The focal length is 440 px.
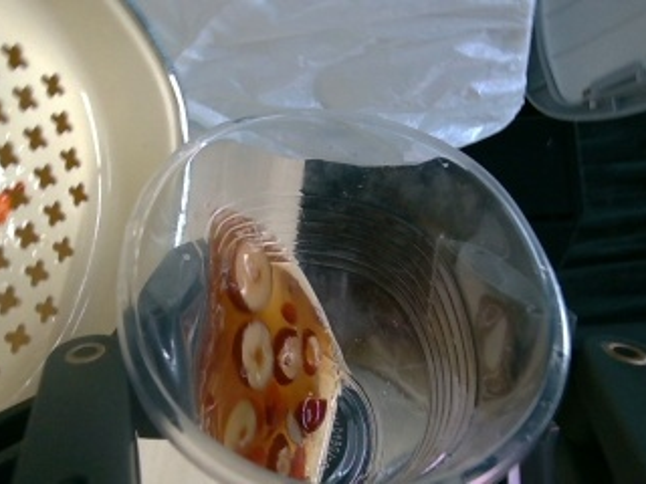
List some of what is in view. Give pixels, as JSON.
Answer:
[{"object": "clear plastic cup", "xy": [344, 293]}]

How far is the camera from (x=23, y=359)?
0.115 metres

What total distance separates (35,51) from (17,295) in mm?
71

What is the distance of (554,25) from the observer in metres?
0.305

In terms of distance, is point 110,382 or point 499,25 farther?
point 499,25

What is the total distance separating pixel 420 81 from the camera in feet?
0.702

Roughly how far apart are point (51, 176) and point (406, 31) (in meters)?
0.152

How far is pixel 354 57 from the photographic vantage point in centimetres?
20.7

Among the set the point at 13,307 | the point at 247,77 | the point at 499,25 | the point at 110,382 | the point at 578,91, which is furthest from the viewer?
the point at 578,91

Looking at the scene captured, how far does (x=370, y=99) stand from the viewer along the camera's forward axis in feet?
0.743

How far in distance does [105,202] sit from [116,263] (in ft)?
0.070

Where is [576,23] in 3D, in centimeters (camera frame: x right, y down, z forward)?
(16.1, -14.0, 29.4)

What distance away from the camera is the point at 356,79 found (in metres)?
0.218

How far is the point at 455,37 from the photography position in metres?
0.193

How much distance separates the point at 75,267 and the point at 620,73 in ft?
0.983

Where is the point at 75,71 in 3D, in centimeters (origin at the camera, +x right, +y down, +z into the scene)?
(-7.7, -5.3, 13.0)

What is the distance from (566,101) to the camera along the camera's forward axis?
28.7 cm
